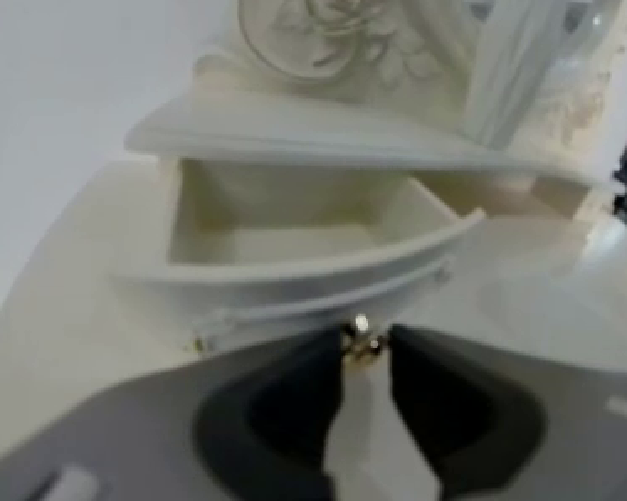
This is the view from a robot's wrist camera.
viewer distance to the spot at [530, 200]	33.1 cm
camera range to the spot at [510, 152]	19.5 cm
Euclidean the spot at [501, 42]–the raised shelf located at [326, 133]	17.9 cm
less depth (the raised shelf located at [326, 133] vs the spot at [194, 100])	the raised shelf located at [326, 133]
